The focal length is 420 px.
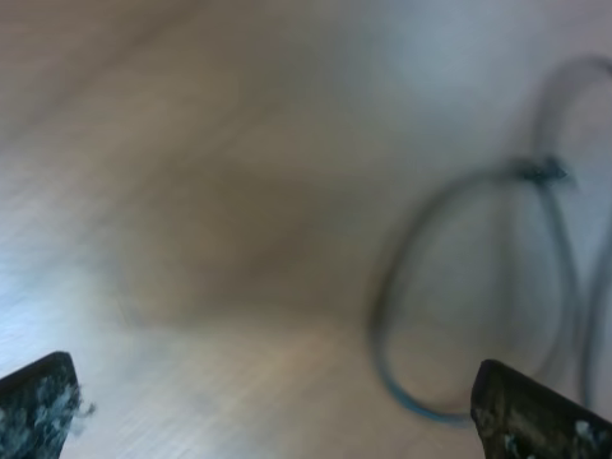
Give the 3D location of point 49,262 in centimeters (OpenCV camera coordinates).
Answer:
(-10.1, 1.3, 15.5)

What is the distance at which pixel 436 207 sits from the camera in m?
0.21

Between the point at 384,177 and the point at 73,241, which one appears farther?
the point at 384,177

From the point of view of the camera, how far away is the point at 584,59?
0.740ft

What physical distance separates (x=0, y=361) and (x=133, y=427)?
5.9 cm

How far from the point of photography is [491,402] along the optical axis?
0.297 feet

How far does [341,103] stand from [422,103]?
0.04m

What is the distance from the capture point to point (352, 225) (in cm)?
19.4

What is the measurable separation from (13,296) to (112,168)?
63mm

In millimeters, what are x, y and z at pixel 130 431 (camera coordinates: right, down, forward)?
(-75, 87, 172)

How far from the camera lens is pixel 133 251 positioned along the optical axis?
16.5 centimetres

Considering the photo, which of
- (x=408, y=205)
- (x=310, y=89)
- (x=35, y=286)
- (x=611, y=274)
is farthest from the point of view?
(x=611, y=274)

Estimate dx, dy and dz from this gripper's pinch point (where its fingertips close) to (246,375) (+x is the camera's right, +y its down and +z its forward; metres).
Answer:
(-0.020, 0.032, 0.091)

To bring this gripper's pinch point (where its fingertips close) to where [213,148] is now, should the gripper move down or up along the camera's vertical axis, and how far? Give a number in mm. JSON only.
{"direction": "up", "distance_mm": 68}

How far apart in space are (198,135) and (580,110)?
0.662 ft

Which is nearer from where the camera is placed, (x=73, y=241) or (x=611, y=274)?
(x=73, y=241)

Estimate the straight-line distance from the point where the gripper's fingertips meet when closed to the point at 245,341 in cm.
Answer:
9.2

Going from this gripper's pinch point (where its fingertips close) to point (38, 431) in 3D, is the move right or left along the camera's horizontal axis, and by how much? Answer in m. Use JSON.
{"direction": "left", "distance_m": 0.046}

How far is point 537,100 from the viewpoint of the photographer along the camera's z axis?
0.22m

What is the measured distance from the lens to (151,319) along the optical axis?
0.557 feet

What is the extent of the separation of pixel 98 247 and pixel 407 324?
0.15 m

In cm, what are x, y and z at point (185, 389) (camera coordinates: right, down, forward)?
(-5.3, 7.0, 17.7)

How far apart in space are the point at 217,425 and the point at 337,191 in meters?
0.12

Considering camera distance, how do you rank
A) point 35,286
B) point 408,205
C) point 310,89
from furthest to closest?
1. point 408,205
2. point 310,89
3. point 35,286

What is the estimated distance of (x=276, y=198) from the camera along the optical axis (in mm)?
181

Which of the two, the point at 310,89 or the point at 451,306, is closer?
the point at 310,89

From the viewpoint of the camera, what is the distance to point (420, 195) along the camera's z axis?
20.3 centimetres
